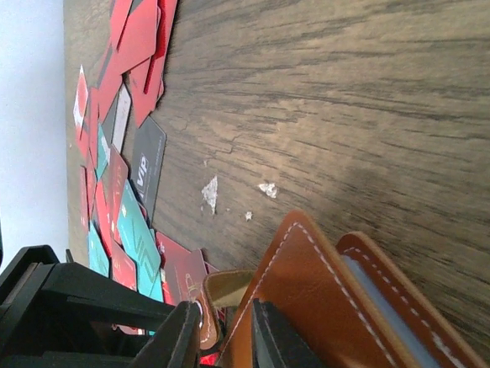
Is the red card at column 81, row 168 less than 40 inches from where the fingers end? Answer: yes
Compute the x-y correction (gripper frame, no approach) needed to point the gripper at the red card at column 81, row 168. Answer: 7.7 inches to the left, then 3.0 inches down
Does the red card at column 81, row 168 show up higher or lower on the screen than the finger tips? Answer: higher
